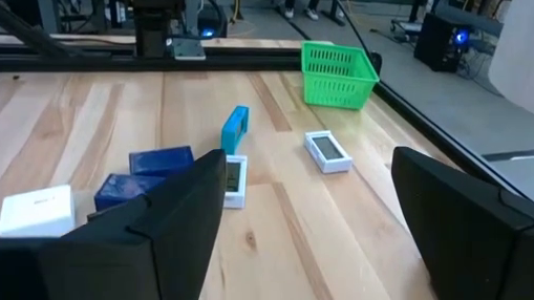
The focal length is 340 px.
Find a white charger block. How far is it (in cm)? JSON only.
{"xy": [37, 211], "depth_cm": 25.5}
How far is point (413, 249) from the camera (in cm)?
30.2
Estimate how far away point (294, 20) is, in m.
4.147
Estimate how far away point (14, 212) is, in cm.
25.1
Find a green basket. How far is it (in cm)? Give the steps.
Pixel: (337, 93)
Endpoints: (302, 72), (377, 80)
Span in pixels = sqrt((377 - 302)**2 + (80 - 72)**2) = 75 px
True span ~ 11.0 cm
Distance from the camera = focal length * true span / span in pixels = 340 * 11.0 / 75 = 49.9 cm
